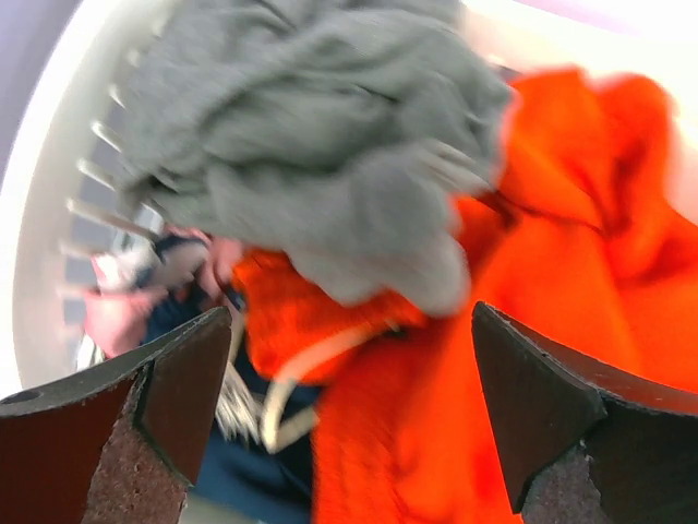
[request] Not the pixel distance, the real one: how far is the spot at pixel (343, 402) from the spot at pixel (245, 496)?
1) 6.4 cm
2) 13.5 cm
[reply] 1
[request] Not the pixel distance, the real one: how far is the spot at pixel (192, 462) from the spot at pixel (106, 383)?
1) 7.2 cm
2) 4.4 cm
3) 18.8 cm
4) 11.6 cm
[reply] 2
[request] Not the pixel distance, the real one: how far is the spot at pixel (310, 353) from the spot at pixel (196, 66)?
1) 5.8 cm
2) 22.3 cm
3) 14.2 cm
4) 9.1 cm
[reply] 3
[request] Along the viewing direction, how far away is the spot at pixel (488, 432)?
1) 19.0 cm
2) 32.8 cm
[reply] 1
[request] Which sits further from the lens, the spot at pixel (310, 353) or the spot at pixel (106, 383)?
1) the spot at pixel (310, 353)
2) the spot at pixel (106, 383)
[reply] 1
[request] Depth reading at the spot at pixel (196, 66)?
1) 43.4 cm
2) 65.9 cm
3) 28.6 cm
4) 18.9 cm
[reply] 4
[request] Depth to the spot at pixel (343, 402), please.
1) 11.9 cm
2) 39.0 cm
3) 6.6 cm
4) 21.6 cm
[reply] 4
